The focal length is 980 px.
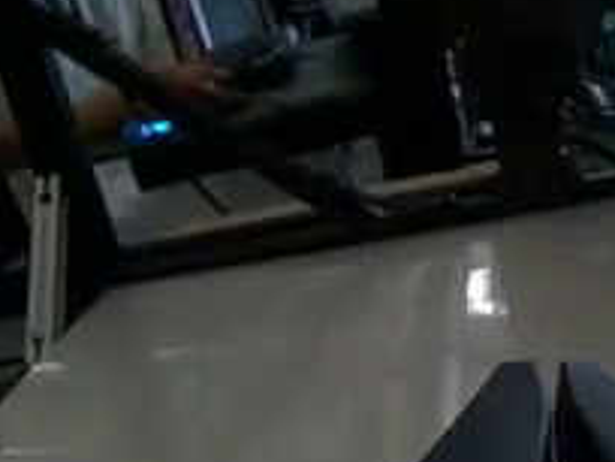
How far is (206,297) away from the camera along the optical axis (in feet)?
2.460

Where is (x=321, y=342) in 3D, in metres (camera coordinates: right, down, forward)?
(0.011, 0.069, 0.611)

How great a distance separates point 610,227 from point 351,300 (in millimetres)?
189

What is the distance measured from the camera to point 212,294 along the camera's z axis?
75.3 cm

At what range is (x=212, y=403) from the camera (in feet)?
1.878

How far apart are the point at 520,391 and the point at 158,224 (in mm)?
878

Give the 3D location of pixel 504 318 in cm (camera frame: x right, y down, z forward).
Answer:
(11.8, 5.2, 57.2)

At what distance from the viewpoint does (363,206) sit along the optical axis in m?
0.763

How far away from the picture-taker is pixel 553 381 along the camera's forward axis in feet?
1.496

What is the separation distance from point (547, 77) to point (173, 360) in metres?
0.332

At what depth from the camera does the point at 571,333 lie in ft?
1.741

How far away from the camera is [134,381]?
63.4 centimetres

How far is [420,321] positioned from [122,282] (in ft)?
1.027

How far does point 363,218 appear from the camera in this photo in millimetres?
764

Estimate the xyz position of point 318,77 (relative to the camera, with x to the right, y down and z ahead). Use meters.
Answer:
(0.017, -0.185, 1.194)

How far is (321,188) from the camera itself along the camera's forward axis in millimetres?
762
